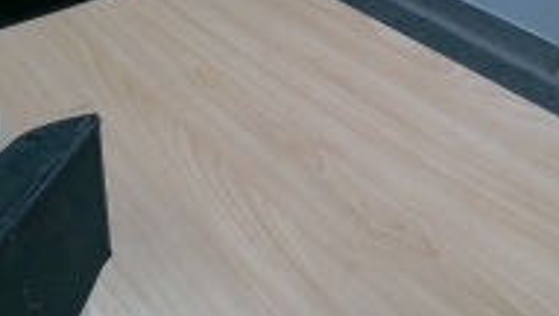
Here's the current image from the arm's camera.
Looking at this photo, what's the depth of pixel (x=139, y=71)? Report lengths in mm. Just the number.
527
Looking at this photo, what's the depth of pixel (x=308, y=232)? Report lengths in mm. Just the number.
398
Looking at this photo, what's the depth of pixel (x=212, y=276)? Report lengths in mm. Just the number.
374
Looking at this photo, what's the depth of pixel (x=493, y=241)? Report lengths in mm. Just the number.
395
